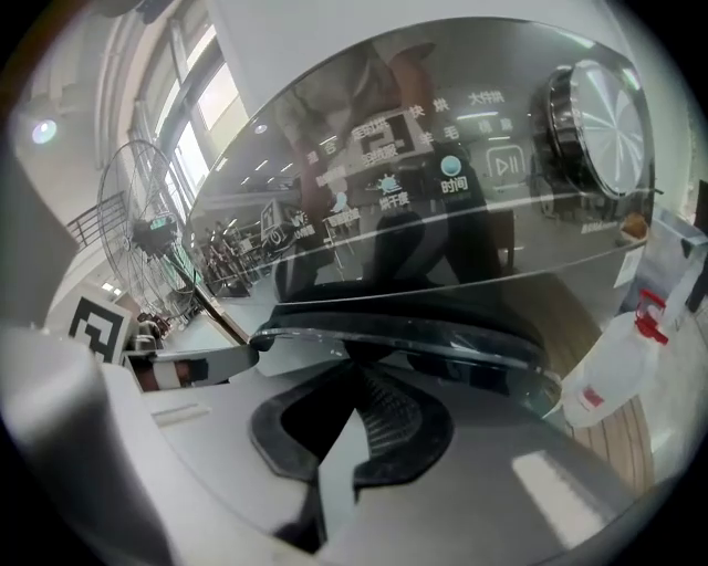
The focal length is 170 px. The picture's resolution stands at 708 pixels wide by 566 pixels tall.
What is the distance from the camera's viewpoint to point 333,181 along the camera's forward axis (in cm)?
7.6

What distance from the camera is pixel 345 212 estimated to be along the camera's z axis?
8.4cm

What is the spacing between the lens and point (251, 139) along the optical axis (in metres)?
0.07

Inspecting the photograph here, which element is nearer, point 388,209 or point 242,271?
point 388,209

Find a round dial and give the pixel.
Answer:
[604,109]

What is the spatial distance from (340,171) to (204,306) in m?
0.94

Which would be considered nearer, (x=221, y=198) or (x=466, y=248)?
(x=466, y=248)

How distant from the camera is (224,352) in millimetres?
111

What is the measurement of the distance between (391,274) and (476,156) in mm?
74

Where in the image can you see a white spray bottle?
(606, 380)

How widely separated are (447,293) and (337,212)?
0.08 metres

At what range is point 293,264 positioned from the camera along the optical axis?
0.12 meters

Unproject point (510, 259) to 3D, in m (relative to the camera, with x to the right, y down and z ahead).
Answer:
(0.081, -0.011, 0.070)

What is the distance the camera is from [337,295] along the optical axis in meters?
0.12

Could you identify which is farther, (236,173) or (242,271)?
(242,271)

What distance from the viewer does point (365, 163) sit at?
0.07 meters

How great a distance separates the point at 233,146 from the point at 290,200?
0.192ft

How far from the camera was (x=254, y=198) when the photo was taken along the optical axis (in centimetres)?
9.5

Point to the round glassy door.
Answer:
[443,342]

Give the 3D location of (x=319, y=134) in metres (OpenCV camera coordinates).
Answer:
(-0.018, -0.070, 0.063)
